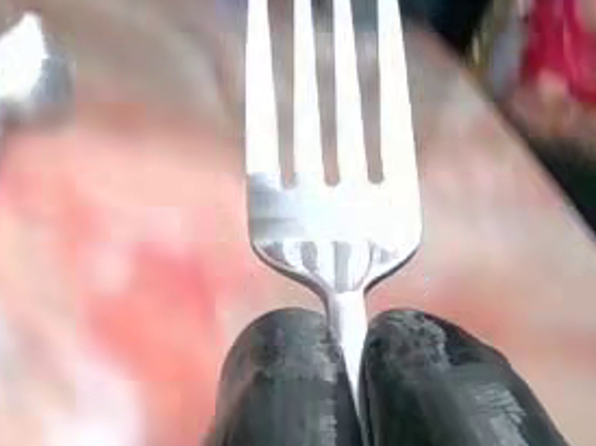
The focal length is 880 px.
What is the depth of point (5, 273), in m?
0.244
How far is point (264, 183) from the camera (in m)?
0.127
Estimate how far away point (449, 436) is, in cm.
6.8
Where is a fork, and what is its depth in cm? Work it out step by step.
Pixel: (338, 236)
Endpoints: (247, 189), (416, 174)
Span in the image = √((416 − 247)² + (189 − 174)²) = 170 px
Real span ≈ 2.4 cm
Distance = focal length × real span ÷ span in the image = 880 × 2.4 ÷ 170 = 12.4 cm
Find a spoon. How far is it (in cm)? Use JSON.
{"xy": [20, 83], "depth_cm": 34.2}
